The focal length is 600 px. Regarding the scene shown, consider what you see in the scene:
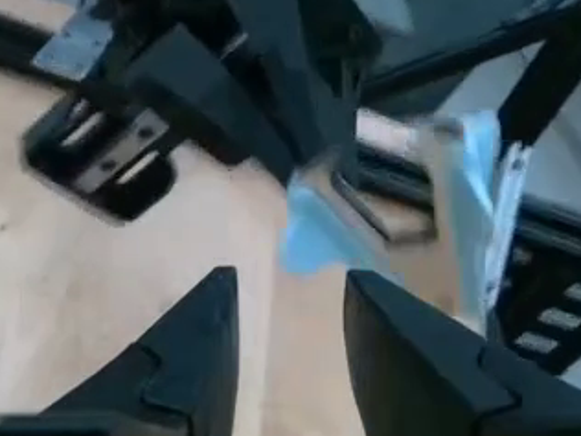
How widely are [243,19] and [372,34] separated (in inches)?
1.90

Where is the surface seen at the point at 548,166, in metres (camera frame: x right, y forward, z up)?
(1.239, 2.992, 0.254)

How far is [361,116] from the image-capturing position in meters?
0.721

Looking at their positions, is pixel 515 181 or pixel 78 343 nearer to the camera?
pixel 78 343

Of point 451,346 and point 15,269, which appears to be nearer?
point 451,346

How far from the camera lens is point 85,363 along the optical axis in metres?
0.352

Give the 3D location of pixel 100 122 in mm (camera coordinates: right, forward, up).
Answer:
(-73, 221, 37)

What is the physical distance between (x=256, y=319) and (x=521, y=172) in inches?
11.74

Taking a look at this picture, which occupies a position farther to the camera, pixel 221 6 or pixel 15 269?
pixel 15 269

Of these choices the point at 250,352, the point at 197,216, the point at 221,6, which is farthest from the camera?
the point at 197,216

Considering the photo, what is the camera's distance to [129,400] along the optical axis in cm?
6.2

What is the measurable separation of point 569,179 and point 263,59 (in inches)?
121.72

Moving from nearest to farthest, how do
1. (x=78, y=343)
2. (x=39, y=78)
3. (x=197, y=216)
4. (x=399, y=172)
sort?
(x=78, y=343) < (x=197, y=216) < (x=39, y=78) < (x=399, y=172)

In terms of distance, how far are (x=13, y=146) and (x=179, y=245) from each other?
16.1cm

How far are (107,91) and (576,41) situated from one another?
0.426m

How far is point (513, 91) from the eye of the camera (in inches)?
21.52

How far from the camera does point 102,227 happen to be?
0.437 metres

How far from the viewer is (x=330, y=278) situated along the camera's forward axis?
495mm

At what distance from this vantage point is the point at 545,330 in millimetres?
697

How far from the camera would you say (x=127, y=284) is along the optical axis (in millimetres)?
407

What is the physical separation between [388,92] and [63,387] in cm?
36.4

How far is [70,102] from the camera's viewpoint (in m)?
0.207

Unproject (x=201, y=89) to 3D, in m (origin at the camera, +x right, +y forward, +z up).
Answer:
(-0.028, 0.180, 0.040)
